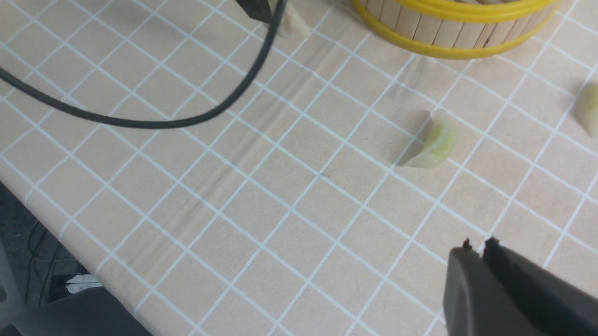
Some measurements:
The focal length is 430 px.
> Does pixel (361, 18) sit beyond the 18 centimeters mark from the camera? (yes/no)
Yes
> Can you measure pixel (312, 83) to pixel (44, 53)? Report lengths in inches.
Approximately 10.8 inches
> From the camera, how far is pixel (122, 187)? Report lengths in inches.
Approximately 15.4 inches
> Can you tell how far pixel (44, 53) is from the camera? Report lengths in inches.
Approximately 17.6 inches
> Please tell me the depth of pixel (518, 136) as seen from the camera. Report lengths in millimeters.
Approximately 391 millimeters
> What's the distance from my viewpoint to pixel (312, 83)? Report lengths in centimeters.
Approximately 42.1 centimeters
